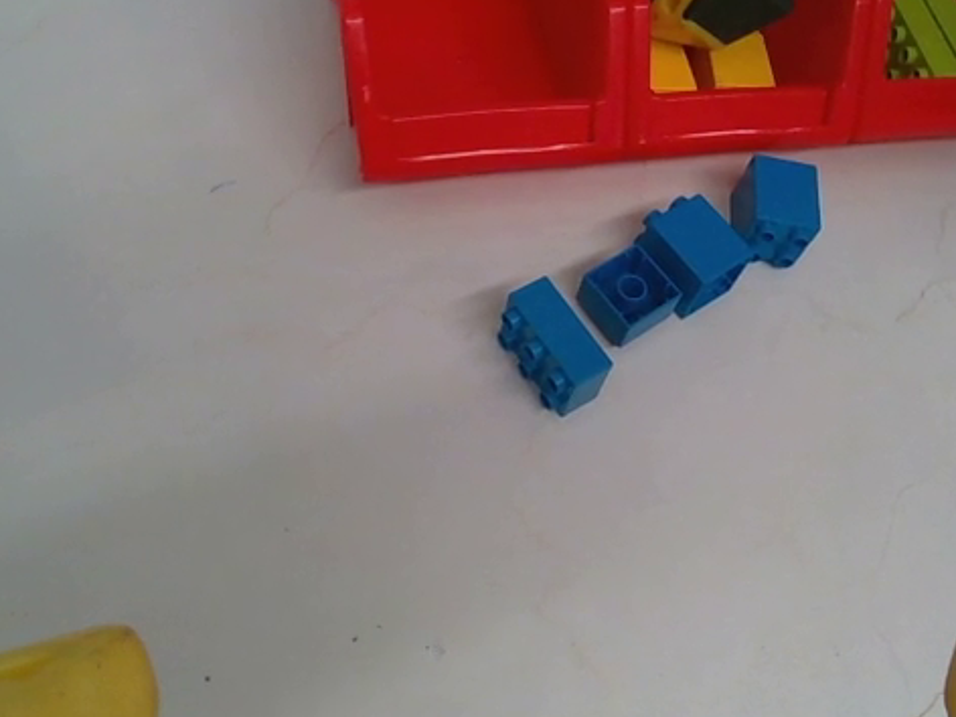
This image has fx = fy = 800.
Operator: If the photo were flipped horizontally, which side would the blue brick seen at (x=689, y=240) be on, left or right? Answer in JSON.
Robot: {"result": "left"}
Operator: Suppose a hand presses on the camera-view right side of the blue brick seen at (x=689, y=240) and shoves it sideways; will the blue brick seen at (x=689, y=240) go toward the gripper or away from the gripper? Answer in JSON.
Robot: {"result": "toward the gripper"}
